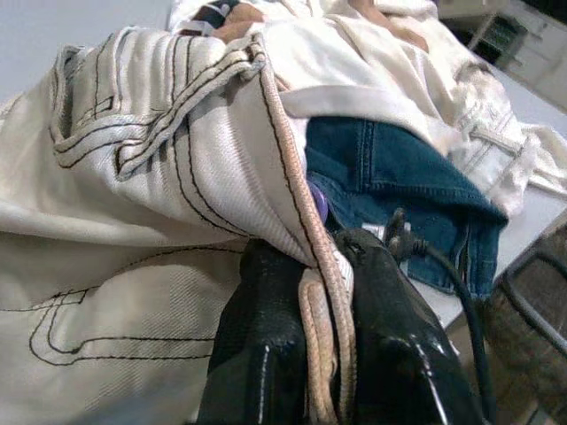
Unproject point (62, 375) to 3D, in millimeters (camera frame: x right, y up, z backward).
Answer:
(-64, -46, -102)

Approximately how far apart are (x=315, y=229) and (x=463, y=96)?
0.354m

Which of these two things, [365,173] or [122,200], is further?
[365,173]

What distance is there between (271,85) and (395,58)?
0.321m

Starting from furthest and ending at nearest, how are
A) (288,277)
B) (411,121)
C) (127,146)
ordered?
(411,121), (127,146), (288,277)

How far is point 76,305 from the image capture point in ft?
0.378

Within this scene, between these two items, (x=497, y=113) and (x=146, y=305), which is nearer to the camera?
(x=146, y=305)

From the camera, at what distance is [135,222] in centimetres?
9.6

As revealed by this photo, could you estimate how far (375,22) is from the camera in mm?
406

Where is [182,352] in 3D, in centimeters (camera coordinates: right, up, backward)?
(-2.7, -3.7, -9.4)

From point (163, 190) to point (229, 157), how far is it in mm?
21

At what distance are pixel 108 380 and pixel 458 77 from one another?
1.612 ft

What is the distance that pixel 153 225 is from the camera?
94 mm

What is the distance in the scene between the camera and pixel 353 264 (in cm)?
6.8

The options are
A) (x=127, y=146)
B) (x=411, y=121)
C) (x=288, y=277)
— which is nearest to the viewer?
(x=288, y=277)

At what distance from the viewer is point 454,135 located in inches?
14.47

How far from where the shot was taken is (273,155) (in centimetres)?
6.9

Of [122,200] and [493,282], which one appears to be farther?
[493,282]

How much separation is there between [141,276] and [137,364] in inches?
0.97

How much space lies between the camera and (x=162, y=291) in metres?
0.100

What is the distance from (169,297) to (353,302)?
0.189ft

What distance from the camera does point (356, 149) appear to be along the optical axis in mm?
333

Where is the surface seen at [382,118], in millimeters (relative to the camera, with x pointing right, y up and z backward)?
(86, 85, -325)
